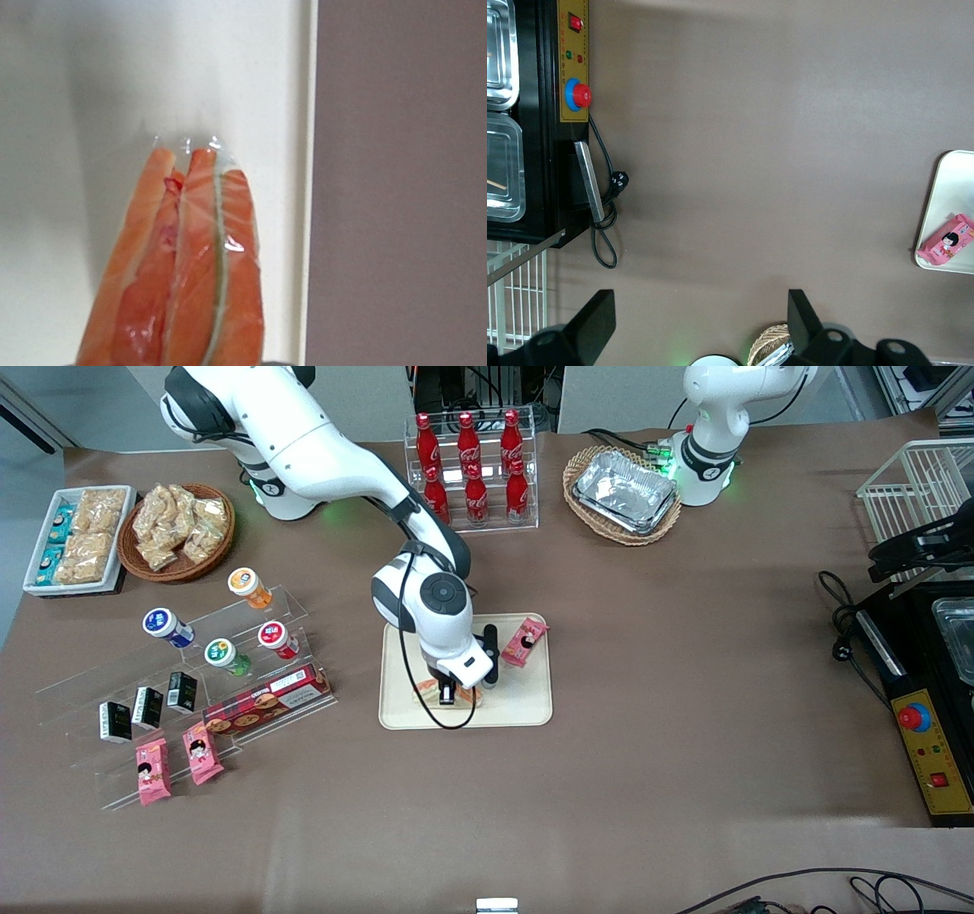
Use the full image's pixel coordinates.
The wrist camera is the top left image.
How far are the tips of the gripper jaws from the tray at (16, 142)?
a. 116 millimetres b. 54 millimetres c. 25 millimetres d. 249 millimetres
a
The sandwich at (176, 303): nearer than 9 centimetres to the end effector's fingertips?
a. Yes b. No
a
